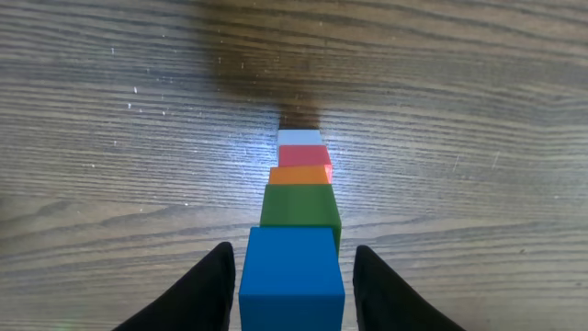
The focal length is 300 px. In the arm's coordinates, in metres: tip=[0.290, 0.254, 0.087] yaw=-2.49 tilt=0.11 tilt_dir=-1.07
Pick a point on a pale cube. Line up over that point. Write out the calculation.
Pale cube: pixel (300, 138)
Spot straight below the gripper: (293, 261)
Offset right in the image ≈ 0.004 m
Offset up in the image ≈ 0.016 m
Image right, in the arm's axes = (cos(yaw), sin(yaw)) = (cos(-2.49), sin(-2.49)) = (-0.795, -0.606)
Image up, in the arm's axes = (-sin(yaw), cos(yaw)) = (0.606, -0.795)
Move = offset right · image right + offset up · image up = 0.004 · (-0.795, -0.606) + 0.016 · (0.606, -0.795) = (0.007, -0.015) m
Goal = tip + move = (0.290, 0.254) + (0.007, -0.015) = (0.297, 0.239) m
Distance to move = √(0.007² + (-0.015)²) = 0.017 m
Already lined up (within 0.02 m)? 0.017 < 0.02, so yes
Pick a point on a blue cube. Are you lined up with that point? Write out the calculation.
Blue cube: pixel (292, 270)
Spot straight below the gripper: (293, 261)
Offset right in the image ≈ 0.000 m
Offset up in the image ≈ 0.010 m (measured parallel to the ground, though from here the point appears below the landing spot)
Image right, in the arm's axes = (cos(yaw), sin(yaw)) = (cos(-2.49), sin(-2.49)) = (-0.795, -0.606)
Image up, in the arm's axes = (-sin(yaw), cos(yaw)) = (0.606, -0.795)
Move = offset right · image right + offset up · image up = 0.000 · (-0.795, -0.606) + 0.010 · (0.606, -0.795) = (0.006, -0.008) m
Goal = tip + move = (0.290, 0.254) + (0.006, -0.008) = (0.296, 0.246) m
Distance to move = √(0.006² + (-0.008)²) = 0.010 m
Lined up (within 0.02 m)? 0.010 < 0.02, so yes
